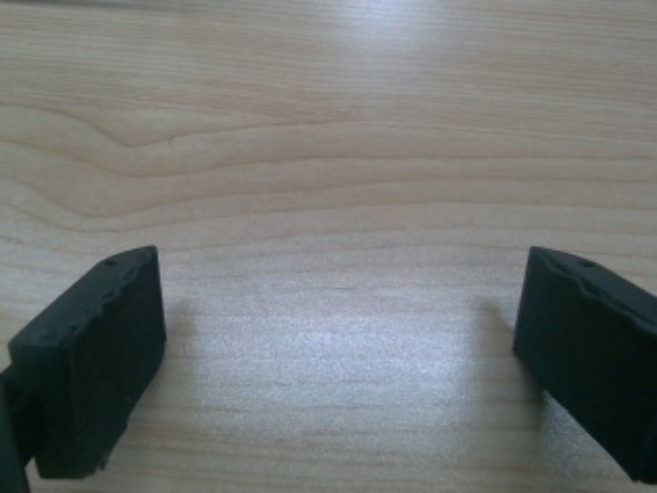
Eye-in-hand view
What distance separates the spot at <267, 268> from the camera? Round it. -> Looking through the camera, the spot at <267, 268> is about 0.11 meters away.
Is it the case that the spot at <370, 83> lies farther from the camera than the spot at <460, 214>? -> yes
Tell me how far into the scene the spot at <641, 192> sits, measured from the camera. Round it. -> The depth of the spot at <641, 192> is 0.13 meters.
What's the camera's distance to the spot at <399, 378>? Round it. -> From where the picture was taken, the spot at <399, 378> is about 0.10 meters away.
For the log: distance between the spot at <553, 405> and the spot at <370, 83>? Round it. -> Taking depth into account, the spot at <553, 405> and the spot at <370, 83> are 0.10 meters apart.
